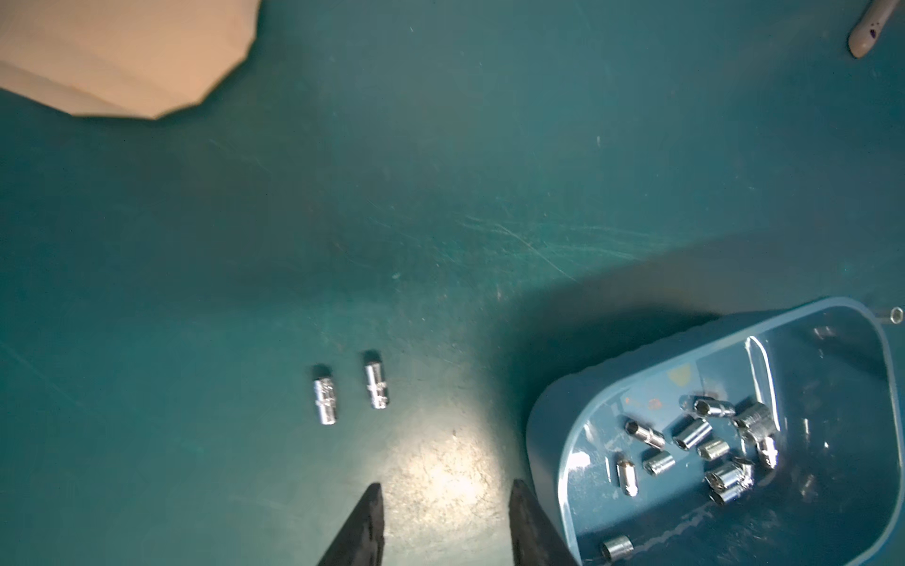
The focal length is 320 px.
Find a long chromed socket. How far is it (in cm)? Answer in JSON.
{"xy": [652, 437], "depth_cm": 23.4}
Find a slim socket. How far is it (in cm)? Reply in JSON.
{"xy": [714, 449], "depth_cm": 24.6}
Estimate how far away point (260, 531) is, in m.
0.187
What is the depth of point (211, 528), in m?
0.182
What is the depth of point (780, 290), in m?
0.265
